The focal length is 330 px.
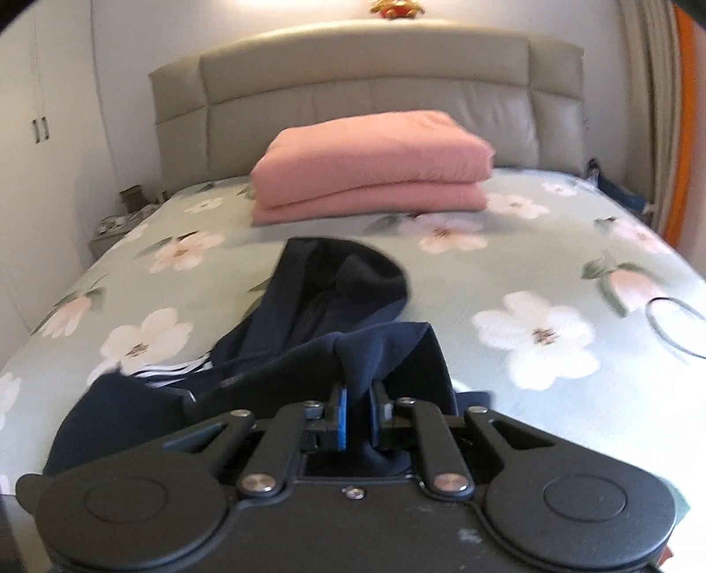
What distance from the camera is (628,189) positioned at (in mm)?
1225

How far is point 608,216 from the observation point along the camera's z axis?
79.0 cm

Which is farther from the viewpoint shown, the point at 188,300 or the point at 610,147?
the point at 610,147

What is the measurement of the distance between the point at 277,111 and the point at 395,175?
69.1cm

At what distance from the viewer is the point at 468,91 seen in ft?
3.432

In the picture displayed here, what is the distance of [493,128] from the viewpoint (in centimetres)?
110.6

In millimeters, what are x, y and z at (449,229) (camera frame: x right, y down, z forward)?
(210, -177, 715)

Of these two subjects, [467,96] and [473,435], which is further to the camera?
[467,96]

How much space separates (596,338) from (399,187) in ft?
1.867

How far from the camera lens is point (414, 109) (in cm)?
109.0

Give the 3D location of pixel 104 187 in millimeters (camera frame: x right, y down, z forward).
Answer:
(-1422, -675, 1344)

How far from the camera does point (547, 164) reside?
1.150 m

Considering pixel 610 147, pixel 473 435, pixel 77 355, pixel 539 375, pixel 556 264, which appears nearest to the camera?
pixel 473 435

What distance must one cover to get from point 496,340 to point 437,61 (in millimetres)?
1159

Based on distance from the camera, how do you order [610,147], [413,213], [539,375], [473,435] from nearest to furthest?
[473,435] < [539,375] < [413,213] < [610,147]

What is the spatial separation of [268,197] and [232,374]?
53.9 cm

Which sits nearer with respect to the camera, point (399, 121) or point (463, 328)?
point (463, 328)

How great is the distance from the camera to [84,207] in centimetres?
122.3

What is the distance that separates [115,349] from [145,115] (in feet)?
4.944

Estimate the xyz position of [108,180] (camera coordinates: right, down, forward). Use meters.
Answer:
(-1.421, -0.721, 1.362)

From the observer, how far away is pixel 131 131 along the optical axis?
1.283m

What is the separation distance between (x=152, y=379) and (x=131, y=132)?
1707 mm

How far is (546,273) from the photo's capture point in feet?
1.814
